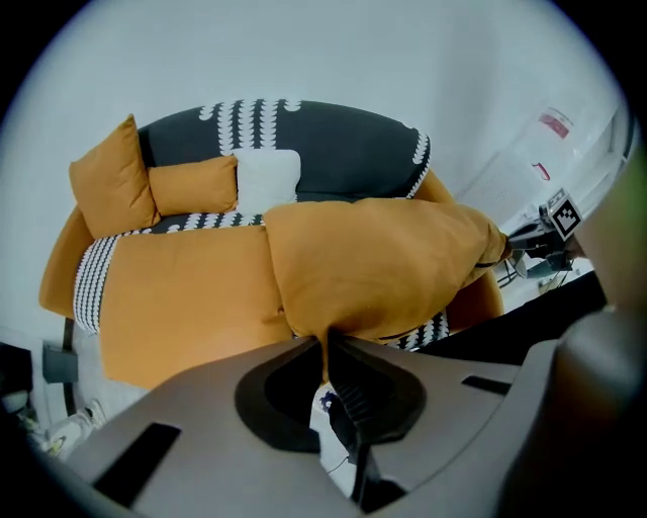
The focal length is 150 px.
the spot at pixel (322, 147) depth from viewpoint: 16.8 inches
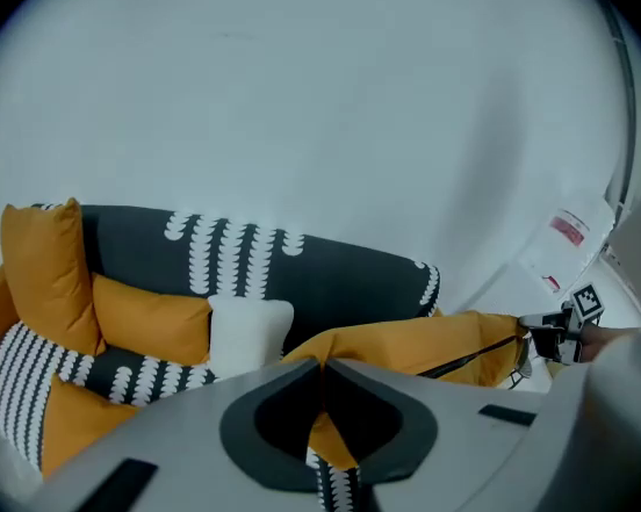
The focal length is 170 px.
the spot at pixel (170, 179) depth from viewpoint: 11.8 inches
